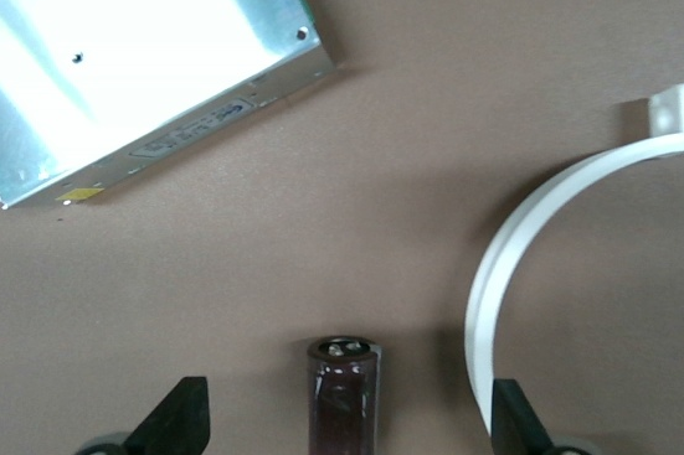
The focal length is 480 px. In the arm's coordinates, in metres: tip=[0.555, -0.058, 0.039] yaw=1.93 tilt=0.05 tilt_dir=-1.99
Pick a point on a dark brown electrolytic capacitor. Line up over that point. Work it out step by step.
Dark brown electrolytic capacitor: at (344, 361)
Where the gripper would land: (355, 380)
Gap right in the image ≈ -0.004 m
Gap up in the image ≈ 0.007 m
Image right, in the arm's axes = (cos(yaw), sin(yaw)) = (cos(1.93), sin(1.93)) = (-0.352, 0.936)
Image up, in the arm's axes = (-sin(yaw), cos(yaw)) = (-0.936, -0.352)
Move = gap right × image right + gap up × image up = -0.004 × (-0.352, 0.936) + 0.007 × (-0.936, -0.352) = (-0.005, -0.006) m
Target = tip + move = (0.555, -0.058) + (-0.005, -0.006) = (0.550, -0.064) m
Length of the move = √((-0.005)² + (-0.006)²) = 0.008 m
Lined up before moving (within 0.02 m)? 0.008 < 0.02, so yes
